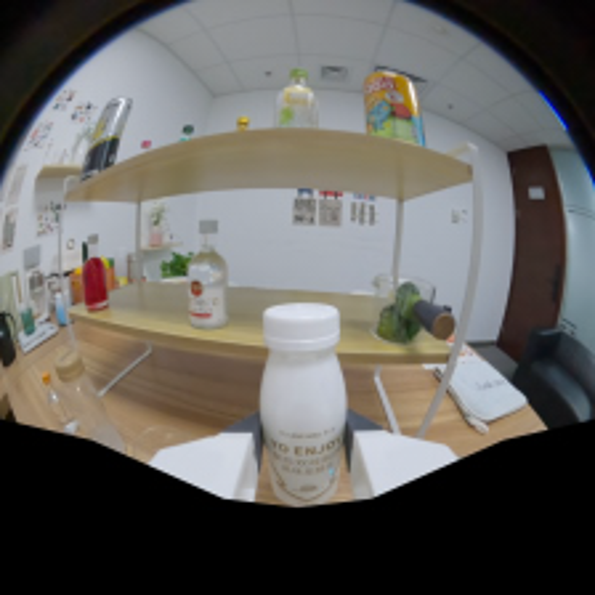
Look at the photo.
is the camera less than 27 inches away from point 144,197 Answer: Yes.
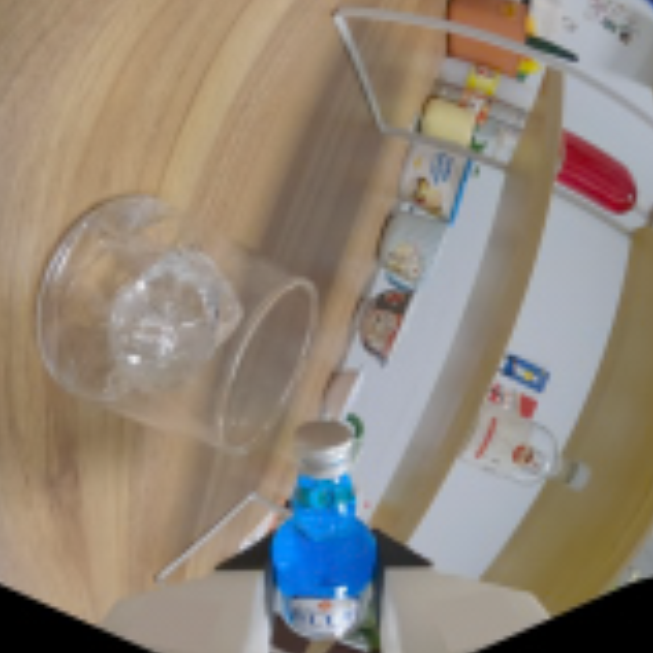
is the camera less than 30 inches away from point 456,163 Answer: Yes.
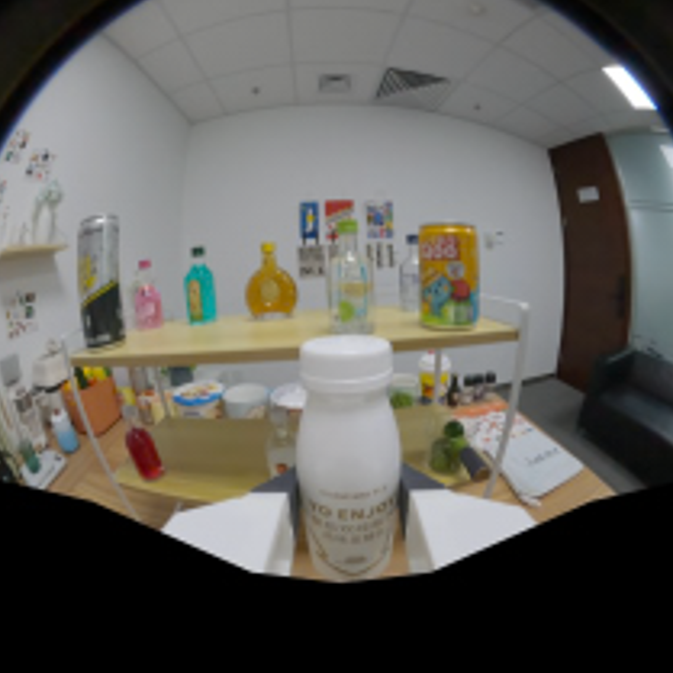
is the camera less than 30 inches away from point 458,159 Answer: No.
